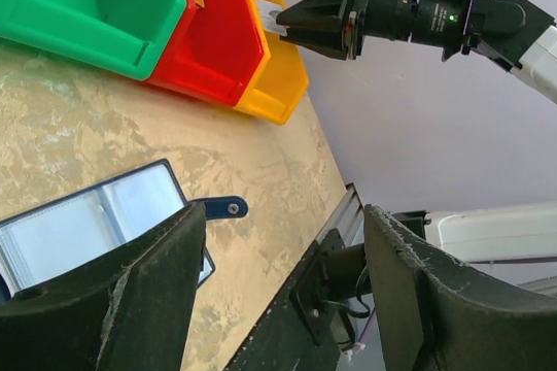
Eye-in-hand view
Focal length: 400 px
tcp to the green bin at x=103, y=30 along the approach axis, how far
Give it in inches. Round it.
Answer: Looks like 6 inches.
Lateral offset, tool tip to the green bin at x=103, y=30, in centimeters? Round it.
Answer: Approximately 12 centimeters left.
